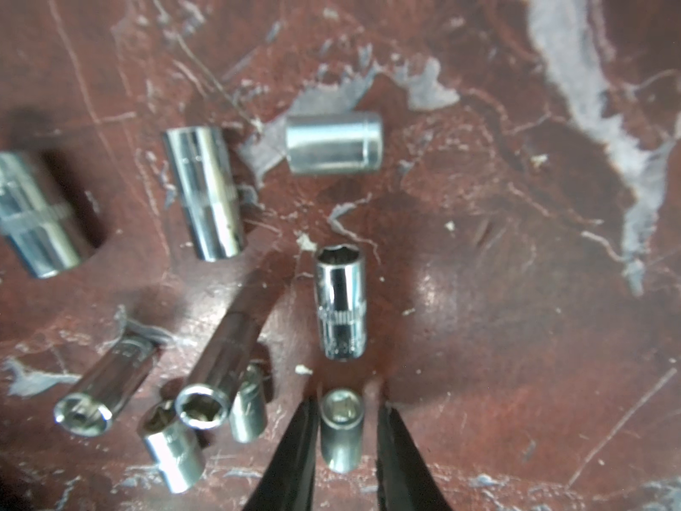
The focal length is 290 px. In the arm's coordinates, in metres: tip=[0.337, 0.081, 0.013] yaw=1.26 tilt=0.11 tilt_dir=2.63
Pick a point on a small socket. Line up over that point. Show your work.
Small socket: pixel (341, 435)
Spot straight below the gripper: (346, 415)
Error right in the picture: about -0.001 m
Error up in the picture: about 0.003 m
Picture right, in the arm's axes = (cos(yaw), sin(yaw)) = (cos(1.26), sin(1.26)) = (0.306, 0.952)
Picture up, in the arm's axes = (-sin(yaw), cos(yaw)) = (-0.952, 0.306)
Move = error right * picture right + error up * picture up = -0.001 * (0.306, 0.952) + 0.003 * (-0.952, 0.306) = (-0.003, 0.000) m
New position = tip + move = (0.337, 0.081) + (-0.003, 0.000) = (0.334, 0.081) m
Length of the move = sqrt((-0.003)^2 + 0.000^2) = 0.003 m
Lined up already (within 0.02 m)? 0.003 < 0.02, so yes
